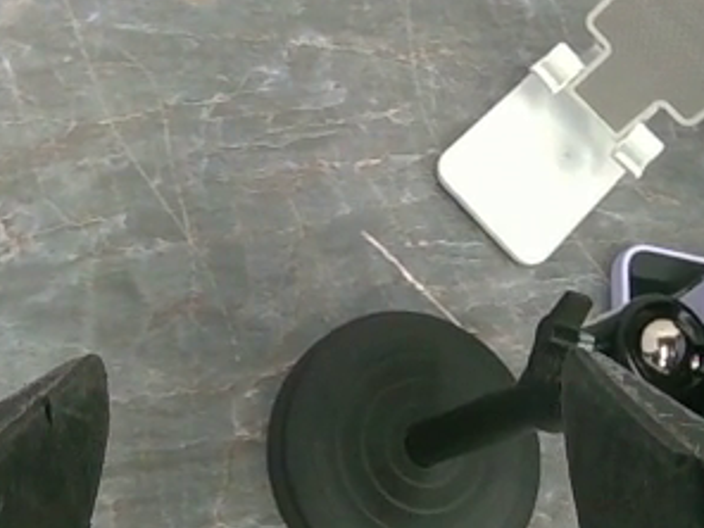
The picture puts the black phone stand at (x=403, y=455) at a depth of 36 cm.
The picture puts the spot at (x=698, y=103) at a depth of 39 cm.
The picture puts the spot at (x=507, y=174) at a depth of 43 cm.
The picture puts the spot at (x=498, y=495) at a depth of 37 cm.
